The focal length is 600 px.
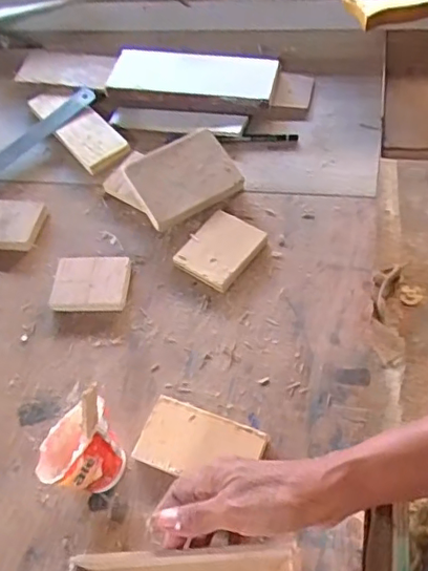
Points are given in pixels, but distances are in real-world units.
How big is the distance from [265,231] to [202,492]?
0.282 m

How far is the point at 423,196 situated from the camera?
5.820ft

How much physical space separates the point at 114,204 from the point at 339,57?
349 mm

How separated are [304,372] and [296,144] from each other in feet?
0.900

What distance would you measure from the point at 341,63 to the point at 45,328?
0.484 m

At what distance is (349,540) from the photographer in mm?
431

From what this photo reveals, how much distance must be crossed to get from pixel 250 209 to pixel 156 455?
0.267m

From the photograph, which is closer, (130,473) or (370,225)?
(130,473)

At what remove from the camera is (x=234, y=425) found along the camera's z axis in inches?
18.66

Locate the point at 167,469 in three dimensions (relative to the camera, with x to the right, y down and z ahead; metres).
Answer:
(-0.036, 0.143, 0.465)

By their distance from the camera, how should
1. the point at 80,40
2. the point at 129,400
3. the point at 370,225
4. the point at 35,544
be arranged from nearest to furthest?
the point at 35,544 → the point at 129,400 → the point at 370,225 → the point at 80,40

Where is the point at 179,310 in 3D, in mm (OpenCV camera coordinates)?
(-31, 23, 557)

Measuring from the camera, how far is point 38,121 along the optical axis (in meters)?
0.733

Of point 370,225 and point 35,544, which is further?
point 370,225

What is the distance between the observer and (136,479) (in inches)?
18.75

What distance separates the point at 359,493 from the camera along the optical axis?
344mm

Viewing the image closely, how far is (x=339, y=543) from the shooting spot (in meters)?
0.431

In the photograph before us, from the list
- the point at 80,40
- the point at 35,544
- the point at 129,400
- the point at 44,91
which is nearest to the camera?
the point at 35,544

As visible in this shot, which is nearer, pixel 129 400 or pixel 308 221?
pixel 129 400

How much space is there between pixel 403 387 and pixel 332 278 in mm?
920

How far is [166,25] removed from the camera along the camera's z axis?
2.656 ft

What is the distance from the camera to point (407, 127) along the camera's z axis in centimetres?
65.6

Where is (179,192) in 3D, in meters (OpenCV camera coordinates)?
(-0.034, -0.094, 0.614)
